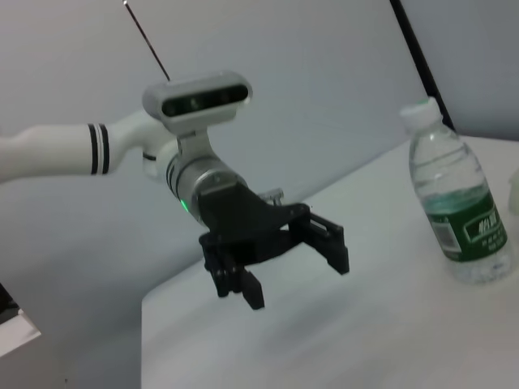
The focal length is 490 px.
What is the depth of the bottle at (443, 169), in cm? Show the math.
Actual size ≈ 17.7 cm
Endpoints: (416, 104), (491, 280)
Apparent size = sqrt((491 - 416)^2 + (280 - 104)^2) = 191 px
Distance = focal length * actual size / apparent size = 490 * 17.7 / 191 = 45.4 cm
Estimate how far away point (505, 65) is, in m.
0.685
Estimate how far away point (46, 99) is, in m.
0.753
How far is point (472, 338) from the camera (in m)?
0.407
